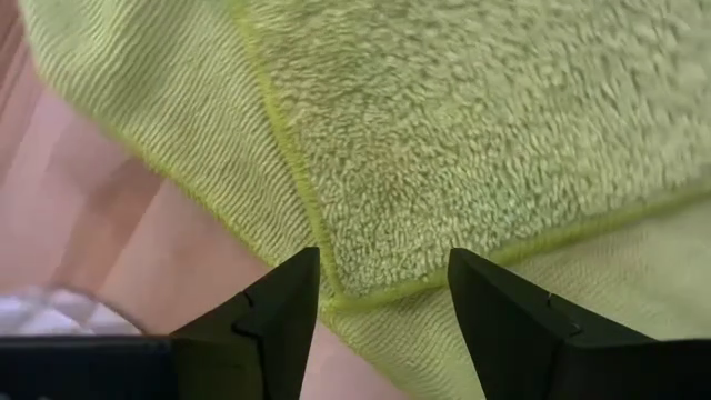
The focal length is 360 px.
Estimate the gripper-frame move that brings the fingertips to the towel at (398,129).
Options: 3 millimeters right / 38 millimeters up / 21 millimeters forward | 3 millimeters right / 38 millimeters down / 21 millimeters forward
3 millimeters right / 38 millimeters up / 21 millimeters forward

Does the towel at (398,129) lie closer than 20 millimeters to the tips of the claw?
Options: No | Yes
No

